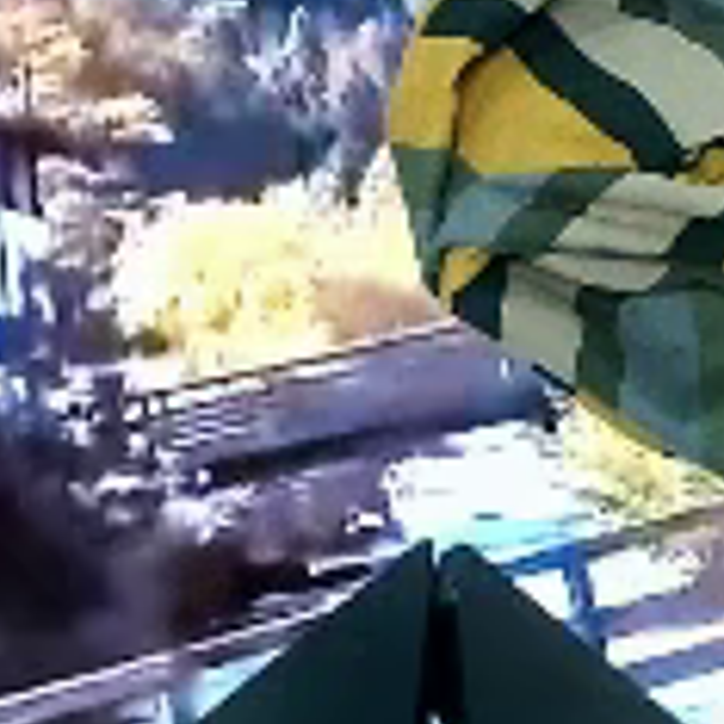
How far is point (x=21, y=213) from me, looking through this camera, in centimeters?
Around 43.0 cm.
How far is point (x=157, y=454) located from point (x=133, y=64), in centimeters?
Approximately 11.8 cm.
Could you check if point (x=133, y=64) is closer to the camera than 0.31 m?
No.
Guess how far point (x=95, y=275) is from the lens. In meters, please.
0.426 m.
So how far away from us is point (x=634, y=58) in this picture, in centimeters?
36.7 cm or so.
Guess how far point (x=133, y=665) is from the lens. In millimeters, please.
Point (x=133, y=665) sits about 399 mm away.
